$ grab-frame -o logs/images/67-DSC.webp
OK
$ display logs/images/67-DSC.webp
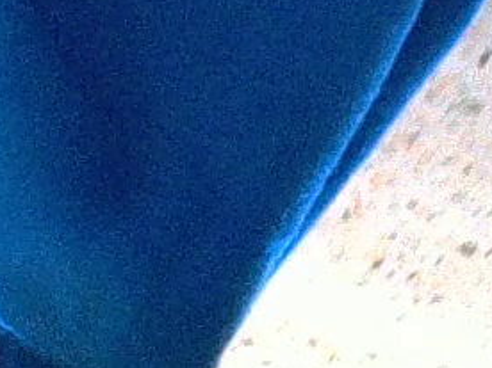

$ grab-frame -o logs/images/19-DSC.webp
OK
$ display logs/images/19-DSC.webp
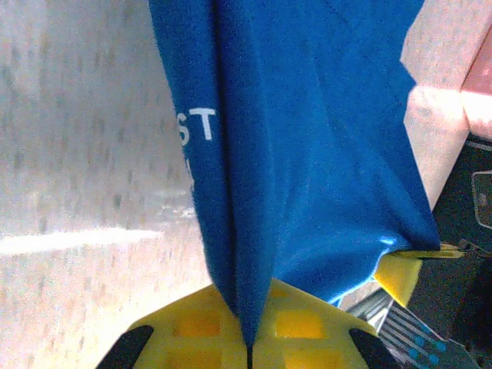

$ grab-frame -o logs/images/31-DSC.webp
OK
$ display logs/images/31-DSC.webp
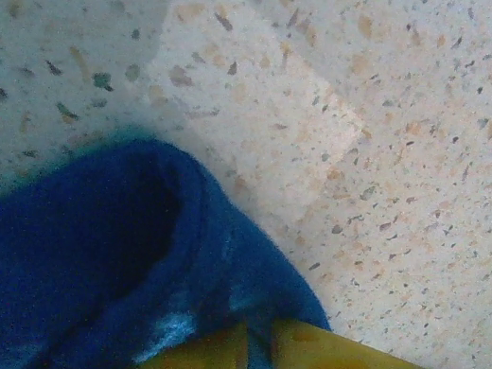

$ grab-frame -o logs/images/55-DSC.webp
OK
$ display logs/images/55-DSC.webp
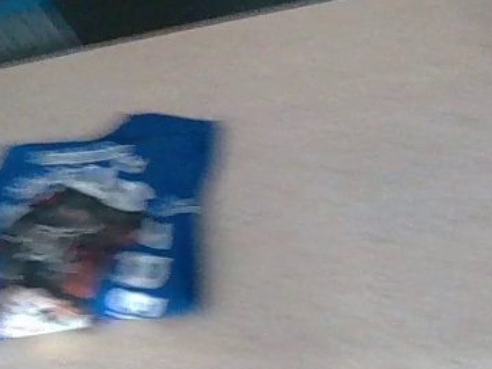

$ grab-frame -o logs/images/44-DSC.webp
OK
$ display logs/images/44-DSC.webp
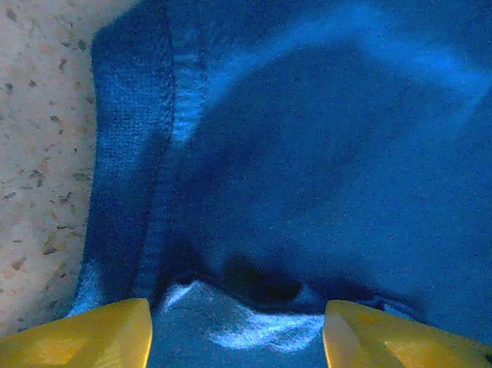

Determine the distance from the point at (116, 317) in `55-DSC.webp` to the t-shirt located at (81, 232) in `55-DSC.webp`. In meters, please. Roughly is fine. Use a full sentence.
The t-shirt located at (81, 232) in `55-DSC.webp` lies at a distance from the point at (116, 317) in `55-DSC.webp` of about 0.08 meters.

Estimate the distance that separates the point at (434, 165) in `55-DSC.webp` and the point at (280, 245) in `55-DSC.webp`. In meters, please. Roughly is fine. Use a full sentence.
Taking depth into account, the point at (434, 165) in `55-DSC.webp` and the point at (280, 245) in `55-DSC.webp` are 0.13 meters apart.

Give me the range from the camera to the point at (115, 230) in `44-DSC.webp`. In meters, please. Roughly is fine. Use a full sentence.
Relative to the camera, the point at (115, 230) in `44-DSC.webp` sits at a depth of 0.09 meters.

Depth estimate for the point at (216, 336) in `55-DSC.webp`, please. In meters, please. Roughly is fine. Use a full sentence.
Seen from the camera, the point at (216, 336) in `55-DSC.webp` lies at a depth of 0.39 meters.

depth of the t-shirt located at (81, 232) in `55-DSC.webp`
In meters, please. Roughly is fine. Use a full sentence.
The distance between the camera and the t-shirt located at (81, 232) in `55-DSC.webp` comes out to 0.42 meters.

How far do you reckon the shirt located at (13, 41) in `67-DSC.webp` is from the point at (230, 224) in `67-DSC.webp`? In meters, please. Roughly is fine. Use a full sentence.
The point at (230, 224) in `67-DSC.webp` lies at a distance from the shirt located at (13, 41) in `67-DSC.webp` of about 0.07 meters.

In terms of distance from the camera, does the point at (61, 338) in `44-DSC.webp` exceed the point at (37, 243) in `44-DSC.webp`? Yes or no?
no

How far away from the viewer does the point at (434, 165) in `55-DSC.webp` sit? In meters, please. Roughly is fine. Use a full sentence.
The distance from the camera to the point at (434, 165) in `55-DSC.webp` is 0.41 meters.

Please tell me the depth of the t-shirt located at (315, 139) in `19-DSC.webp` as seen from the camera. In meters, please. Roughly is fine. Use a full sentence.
The estimated depth of the t-shirt located at (315, 139) in `19-DSC.webp` from the camera is 0.19 meters.

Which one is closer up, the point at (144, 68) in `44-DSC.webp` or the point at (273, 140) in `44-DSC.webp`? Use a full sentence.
Comparing the point at (144, 68) in `44-DSC.webp` with the point at (273, 140) in `44-DSC.webp`, the nearer to the camera is the point at (144, 68) in `44-DSC.webp`.

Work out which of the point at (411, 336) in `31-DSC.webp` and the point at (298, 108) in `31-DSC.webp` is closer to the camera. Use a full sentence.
In the comparison between the point at (411, 336) in `31-DSC.webp` and the point at (298, 108) in `31-DSC.webp`, the closer to the camera is the point at (298, 108) in `31-DSC.webp`.

